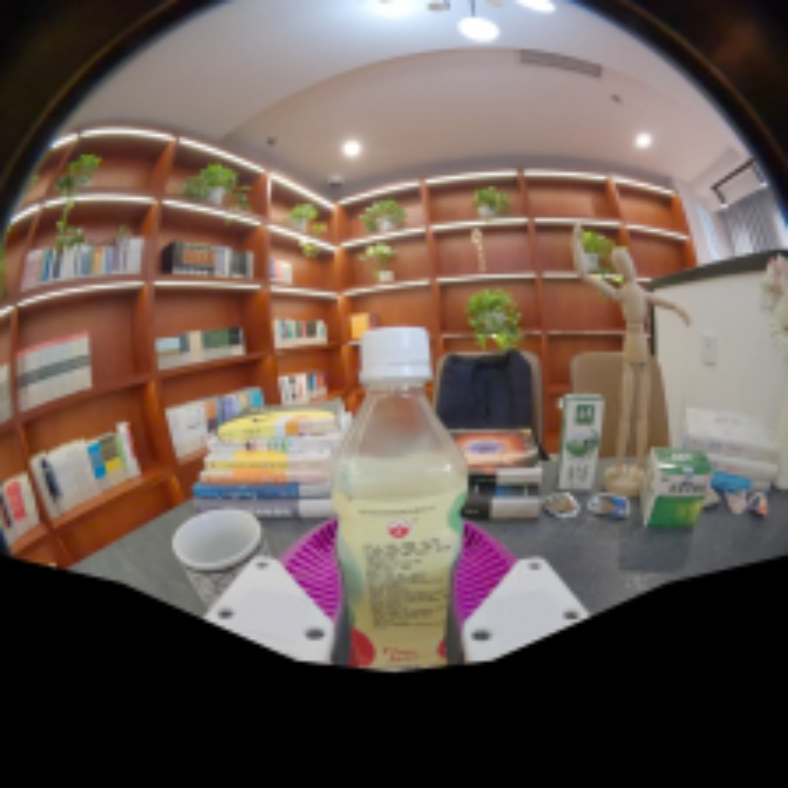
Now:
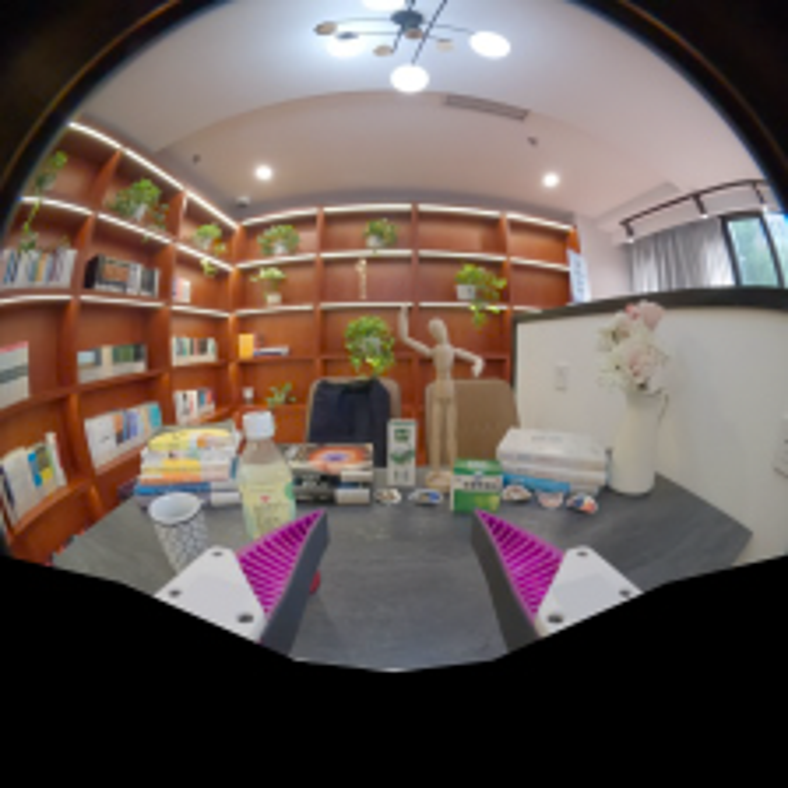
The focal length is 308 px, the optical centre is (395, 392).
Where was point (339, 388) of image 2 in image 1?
[471, 363]
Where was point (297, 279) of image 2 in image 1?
[408, 255]
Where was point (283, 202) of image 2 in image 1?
[380, 178]
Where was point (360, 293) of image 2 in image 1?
[479, 265]
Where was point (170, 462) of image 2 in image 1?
[246, 455]
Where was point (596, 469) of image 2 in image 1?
[772, 460]
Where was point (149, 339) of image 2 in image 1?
[247, 322]
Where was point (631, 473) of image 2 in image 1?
out of view
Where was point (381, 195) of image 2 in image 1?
[483, 162]
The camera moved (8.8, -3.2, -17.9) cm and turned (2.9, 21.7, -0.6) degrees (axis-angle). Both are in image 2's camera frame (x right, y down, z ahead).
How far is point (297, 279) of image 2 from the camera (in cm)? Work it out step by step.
In image 1: (408, 255)
Lens distortion: too large to triangulate
Depth by eye ≈ 249.7 cm
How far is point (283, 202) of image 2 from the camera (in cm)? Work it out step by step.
In image 1: (380, 178)
Lens distortion: too large to triangulate
Depth by eye ≈ 222.5 cm
